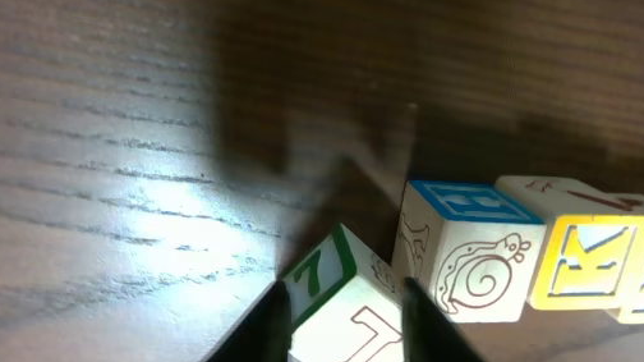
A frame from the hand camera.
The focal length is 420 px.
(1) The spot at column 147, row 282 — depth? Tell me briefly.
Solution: 0.130 m.
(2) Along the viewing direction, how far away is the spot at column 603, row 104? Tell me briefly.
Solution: 0.128 m or so.
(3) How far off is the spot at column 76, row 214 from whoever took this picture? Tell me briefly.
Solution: Estimated at 0.120 m.
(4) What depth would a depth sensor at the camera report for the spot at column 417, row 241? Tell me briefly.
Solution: Around 0.117 m.
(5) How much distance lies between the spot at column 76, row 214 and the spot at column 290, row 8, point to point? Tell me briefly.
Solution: Close to 0.083 m.
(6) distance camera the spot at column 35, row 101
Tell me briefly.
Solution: Roughly 0.108 m.
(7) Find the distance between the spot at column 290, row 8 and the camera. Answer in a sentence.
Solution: I'd estimate 0.108 m.
